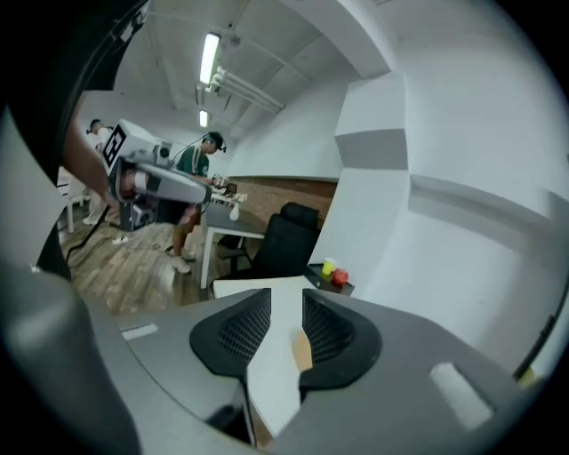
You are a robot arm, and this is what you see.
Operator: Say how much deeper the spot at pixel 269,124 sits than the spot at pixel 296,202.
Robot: Approximately 0.77 m
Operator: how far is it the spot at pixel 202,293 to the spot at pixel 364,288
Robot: Approximately 1.47 m
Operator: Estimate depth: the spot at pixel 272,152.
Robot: Approximately 1.89 m
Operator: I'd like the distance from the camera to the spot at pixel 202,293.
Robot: Approximately 1.19 m
